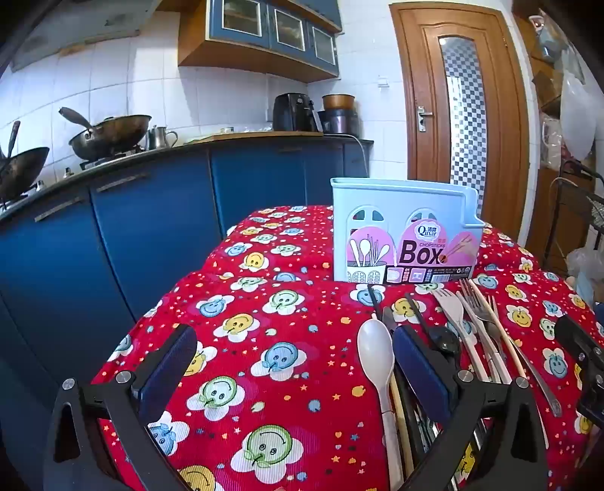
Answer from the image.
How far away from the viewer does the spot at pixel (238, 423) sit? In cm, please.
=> 11.6 centimeters.
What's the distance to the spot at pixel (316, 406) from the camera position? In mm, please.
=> 127 millimeters.
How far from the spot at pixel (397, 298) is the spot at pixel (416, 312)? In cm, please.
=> 2.9 centimeters.
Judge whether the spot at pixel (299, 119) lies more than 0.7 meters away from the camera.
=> Yes.
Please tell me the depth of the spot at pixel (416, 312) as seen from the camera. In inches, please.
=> 7.6 inches.
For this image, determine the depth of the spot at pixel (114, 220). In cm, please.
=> 46.0 centimeters.
